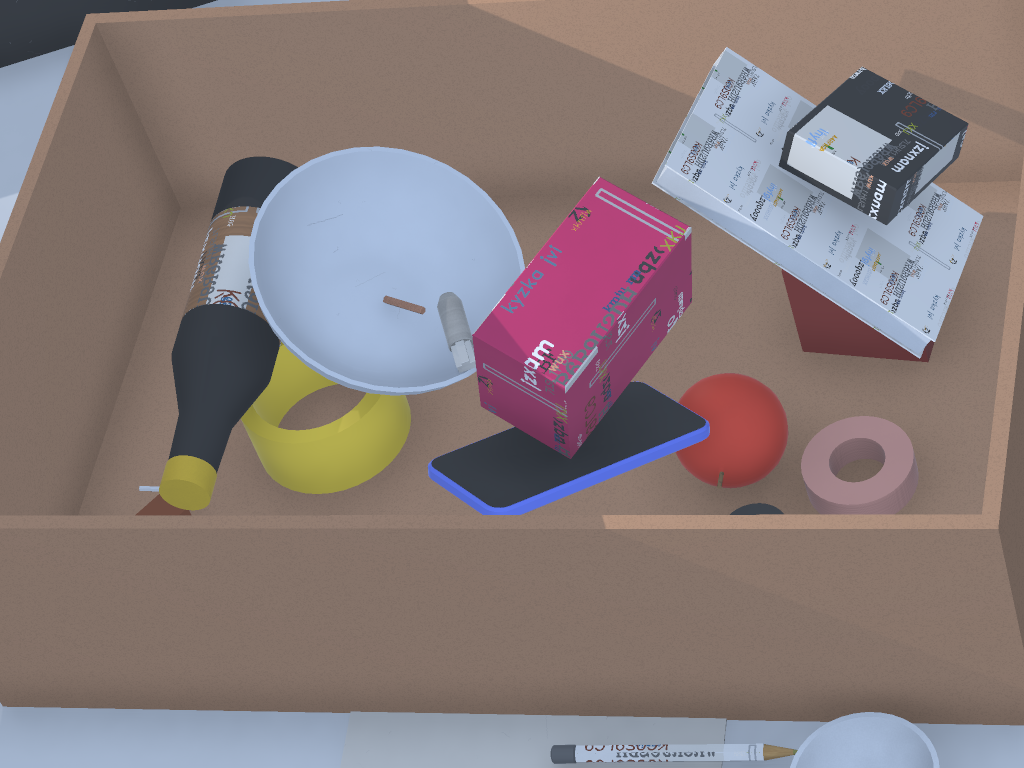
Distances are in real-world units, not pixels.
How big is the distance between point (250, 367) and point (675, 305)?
0.26m

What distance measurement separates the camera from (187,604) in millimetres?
1751

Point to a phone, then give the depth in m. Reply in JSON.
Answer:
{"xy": [550, 475], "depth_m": 1.742}

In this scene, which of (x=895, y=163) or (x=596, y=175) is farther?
(x=596, y=175)

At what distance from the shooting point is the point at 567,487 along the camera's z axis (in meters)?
1.73

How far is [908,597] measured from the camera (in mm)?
1624

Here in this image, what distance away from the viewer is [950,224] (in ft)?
6.02

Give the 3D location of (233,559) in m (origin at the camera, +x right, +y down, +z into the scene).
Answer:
(-0.148, 0.093, 1.709)

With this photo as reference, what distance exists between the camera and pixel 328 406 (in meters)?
1.96

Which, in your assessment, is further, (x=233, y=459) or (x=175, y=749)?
(x=233, y=459)

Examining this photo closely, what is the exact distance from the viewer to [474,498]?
1726 mm

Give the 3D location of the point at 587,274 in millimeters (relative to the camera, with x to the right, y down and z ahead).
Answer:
(40, -58, 1722)

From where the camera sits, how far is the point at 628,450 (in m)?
1.76

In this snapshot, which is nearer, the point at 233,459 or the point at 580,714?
the point at 580,714

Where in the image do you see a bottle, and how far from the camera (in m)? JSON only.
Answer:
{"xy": [220, 337], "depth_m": 1.868}

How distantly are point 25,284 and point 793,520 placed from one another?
1.729 ft

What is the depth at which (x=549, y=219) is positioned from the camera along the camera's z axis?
2017 millimetres

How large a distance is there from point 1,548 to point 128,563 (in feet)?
0.23

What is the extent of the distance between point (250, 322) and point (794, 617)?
0.40 meters
